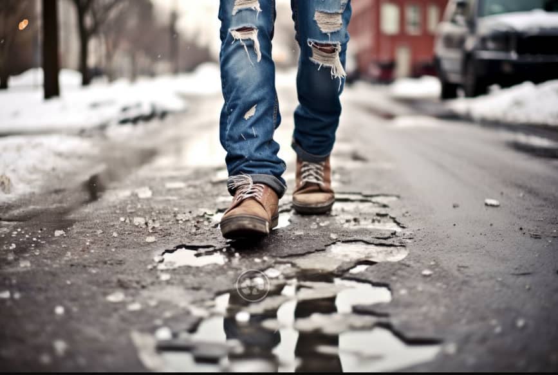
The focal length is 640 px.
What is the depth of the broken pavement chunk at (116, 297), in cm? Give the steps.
Endpoints: (105, 297), (125, 297)
Real size ~ 5.2 cm
Apparent size = 125 - 105 = 20 px
Distance from the camera = focal length * real size / apparent size = 640 * 5.2 / 20 = 166.4 cm
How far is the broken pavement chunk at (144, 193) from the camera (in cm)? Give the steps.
Endpoints: (134, 192), (152, 192)
Real size ~ 9.4 cm
Apparent size = 152 - 134 = 18 px
Distance from the camera = focal length * real size / apparent size = 640 * 9.4 / 18 = 334.2 cm
